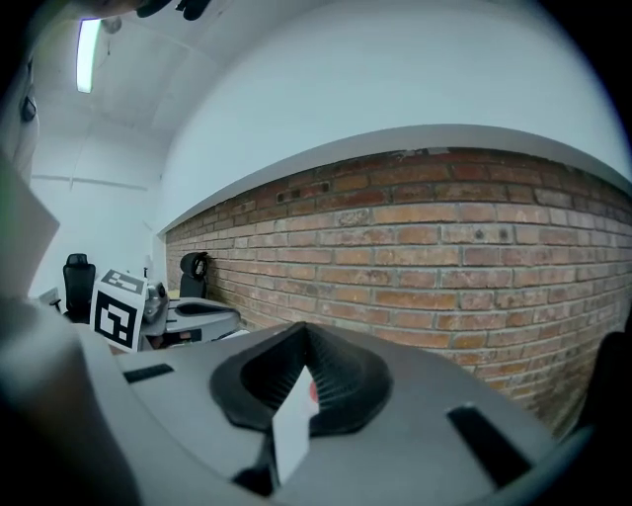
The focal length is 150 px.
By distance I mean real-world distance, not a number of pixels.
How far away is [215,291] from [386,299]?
924mm

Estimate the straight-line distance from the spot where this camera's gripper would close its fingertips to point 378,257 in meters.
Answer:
0.344

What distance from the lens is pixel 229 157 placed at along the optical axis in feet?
1.618

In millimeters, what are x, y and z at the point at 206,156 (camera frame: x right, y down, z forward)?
(-565, -498, 601)

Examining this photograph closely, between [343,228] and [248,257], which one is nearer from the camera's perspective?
[343,228]

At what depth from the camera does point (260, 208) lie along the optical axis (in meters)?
0.609

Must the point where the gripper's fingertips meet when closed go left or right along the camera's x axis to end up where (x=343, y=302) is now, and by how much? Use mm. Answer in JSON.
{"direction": "right", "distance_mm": 94}

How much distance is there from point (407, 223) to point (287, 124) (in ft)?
1.460

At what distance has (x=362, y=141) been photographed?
300mm

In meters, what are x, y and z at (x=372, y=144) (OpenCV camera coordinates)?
(0.141, -0.263, 0.307)

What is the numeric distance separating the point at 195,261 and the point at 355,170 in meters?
0.865

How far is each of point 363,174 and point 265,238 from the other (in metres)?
0.437

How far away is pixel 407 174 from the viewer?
34.8cm

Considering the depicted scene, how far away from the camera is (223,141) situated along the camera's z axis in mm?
522

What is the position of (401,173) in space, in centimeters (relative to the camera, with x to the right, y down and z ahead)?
(24.1, -21.9, 35.5)

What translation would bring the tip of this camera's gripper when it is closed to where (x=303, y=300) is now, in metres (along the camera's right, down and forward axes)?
(-0.034, 0.120, 0.405)

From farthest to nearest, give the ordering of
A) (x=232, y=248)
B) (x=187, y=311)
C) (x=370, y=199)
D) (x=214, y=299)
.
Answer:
(x=214, y=299) → (x=232, y=248) → (x=370, y=199) → (x=187, y=311)

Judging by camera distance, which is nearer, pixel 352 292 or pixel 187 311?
pixel 187 311

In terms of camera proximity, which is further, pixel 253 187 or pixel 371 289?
pixel 253 187

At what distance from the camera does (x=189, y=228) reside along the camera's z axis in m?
1.043

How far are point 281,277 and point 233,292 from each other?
356 millimetres

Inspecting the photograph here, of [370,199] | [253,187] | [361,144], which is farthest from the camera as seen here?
[253,187]

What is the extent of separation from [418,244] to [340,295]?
0.266 m

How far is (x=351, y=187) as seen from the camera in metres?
0.427

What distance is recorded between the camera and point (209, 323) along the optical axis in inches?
5.96

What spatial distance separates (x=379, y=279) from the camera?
39.3cm

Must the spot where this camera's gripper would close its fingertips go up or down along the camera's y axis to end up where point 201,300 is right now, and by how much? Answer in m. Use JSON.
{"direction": "down", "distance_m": 0.031}
